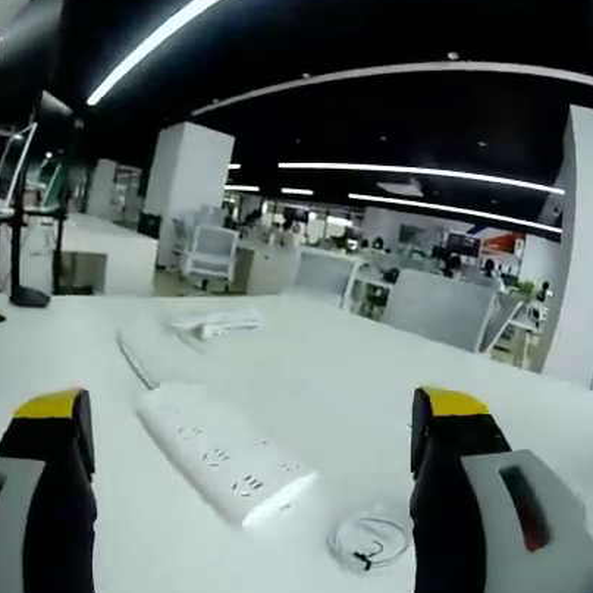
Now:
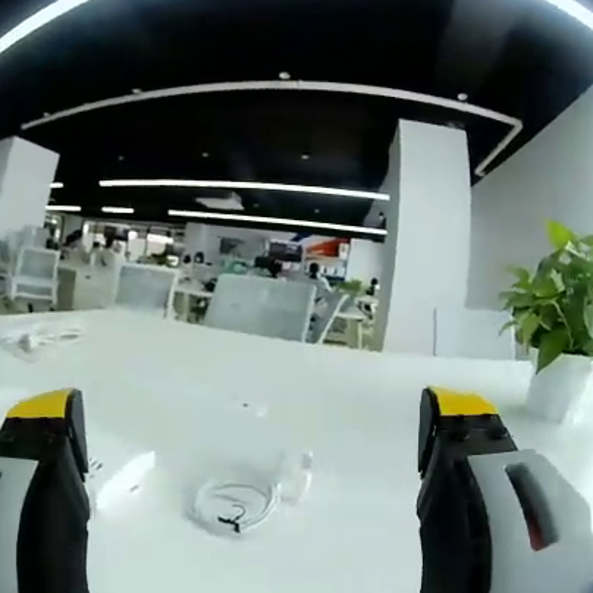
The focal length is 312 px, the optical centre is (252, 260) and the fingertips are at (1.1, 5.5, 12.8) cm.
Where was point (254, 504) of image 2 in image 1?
[393, 543]
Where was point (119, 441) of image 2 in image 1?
[282, 454]
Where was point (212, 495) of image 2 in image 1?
[356, 527]
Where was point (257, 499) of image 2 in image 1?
[398, 539]
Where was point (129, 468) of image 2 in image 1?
[290, 488]
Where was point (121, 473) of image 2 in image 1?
[278, 494]
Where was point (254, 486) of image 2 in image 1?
[398, 524]
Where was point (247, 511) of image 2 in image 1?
[384, 550]
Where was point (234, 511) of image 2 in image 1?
[371, 547]
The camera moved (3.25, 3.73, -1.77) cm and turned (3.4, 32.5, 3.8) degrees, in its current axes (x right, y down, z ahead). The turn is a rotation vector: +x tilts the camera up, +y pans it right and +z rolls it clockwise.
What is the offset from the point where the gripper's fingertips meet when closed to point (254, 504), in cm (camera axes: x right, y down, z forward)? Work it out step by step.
Match in image 1: (393, 543)
Lens distortion: too large to triangulate
Estimated depth: about 20.4 cm
Right of the camera: about 0.2 cm
Down from the camera: about 20.7 cm
Offset = (right, down, depth) - fingertips = (0.2, 20.7, 20.4) - (1.1, 5.5, 12.8) = (-0.9, 15.2, 7.6) cm
Would closing now pinch that exact spot? no
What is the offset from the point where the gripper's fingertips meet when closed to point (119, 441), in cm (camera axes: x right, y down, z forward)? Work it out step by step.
Match in image 1: (282, 454)
Lens distortion: noticeable, but triangulation still works here
Corrected for the turn = (282, 454) rotated by (-3.4, -32.5, -3.8) degrees = (107, 507)
Shift in y = 507 - 441 = 66 px
Pixels from centre = 507 - 260 = 247 px
Depth = (focal length * move down - pixels from centre * move ahead) / shift = (312 * 3.73 - 247 * (-1.77)) / 66 = (1163.76 - (-437.19)) / 66 = 1600.95 / 66 = 24.3 cm
Right of the camera: about -12.8 cm
Down from the camera: about 17.5 cm
Offset = (right, down, depth) - fingertips = (-12.8, 17.5, 24.3) - (1.1, 5.5, 12.8) = (-13.9, 12.0, 11.5) cm
Would closing now pinch that exact spot? no
